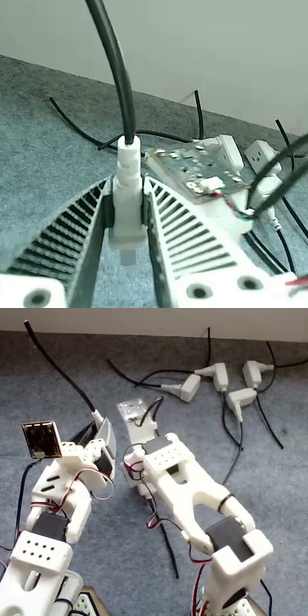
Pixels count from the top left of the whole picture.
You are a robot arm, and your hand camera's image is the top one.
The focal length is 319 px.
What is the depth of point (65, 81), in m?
0.410
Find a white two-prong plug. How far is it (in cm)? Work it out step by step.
Position in the image: (127, 212)
Edge pixels: (112, 200), (141, 200)
Apparent size = 141 - 112 = 29 px
Real size ≈ 1.1 cm
Distance = focal length × real size / apparent size = 319 × 1.1 / 29 = 12.1 cm
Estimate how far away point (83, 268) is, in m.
0.089
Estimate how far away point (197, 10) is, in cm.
39.0
